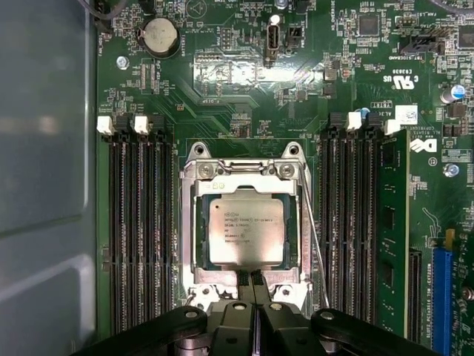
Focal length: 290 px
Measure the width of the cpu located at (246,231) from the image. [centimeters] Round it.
About 4 centimeters, judging by the image.
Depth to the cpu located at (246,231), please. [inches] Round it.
7 inches or so.
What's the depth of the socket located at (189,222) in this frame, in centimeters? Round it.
Depth: 18 centimeters.
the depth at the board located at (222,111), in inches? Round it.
7 inches from the camera.
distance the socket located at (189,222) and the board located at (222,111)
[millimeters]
Looks like 69 millimeters.
